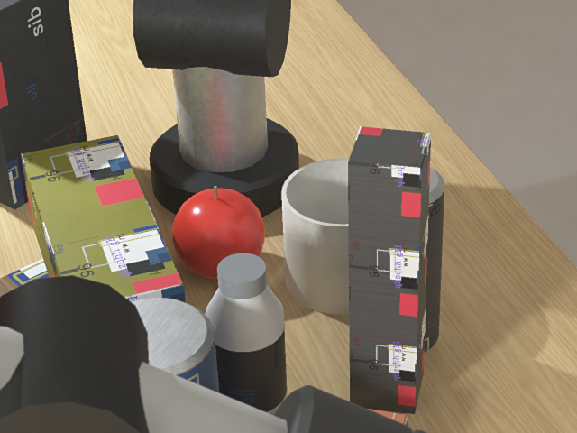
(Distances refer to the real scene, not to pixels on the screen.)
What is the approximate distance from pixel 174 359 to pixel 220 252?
21.0 cm

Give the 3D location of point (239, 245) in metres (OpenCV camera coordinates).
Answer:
(-0.035, 0.021, 1.021)

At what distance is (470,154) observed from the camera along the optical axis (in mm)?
1183

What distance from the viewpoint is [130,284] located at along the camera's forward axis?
944 millimetres

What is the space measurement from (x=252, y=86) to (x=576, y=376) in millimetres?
327

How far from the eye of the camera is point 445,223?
110.5 cm

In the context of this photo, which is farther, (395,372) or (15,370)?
(395,372)

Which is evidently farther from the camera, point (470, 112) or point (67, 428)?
point (470, 112)

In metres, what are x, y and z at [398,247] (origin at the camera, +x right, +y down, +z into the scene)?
(0.067, 0.019, 0.855)

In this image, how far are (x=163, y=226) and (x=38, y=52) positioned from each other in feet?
0.543

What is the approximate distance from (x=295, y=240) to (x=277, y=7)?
7.03 inches

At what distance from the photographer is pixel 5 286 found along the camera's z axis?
1057 mm

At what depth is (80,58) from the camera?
133.9 cm

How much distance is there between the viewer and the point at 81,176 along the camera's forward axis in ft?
3.452

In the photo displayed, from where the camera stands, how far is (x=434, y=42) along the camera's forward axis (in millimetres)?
2789

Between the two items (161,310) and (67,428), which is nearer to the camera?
(67,428)

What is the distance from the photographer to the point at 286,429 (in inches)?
18.11
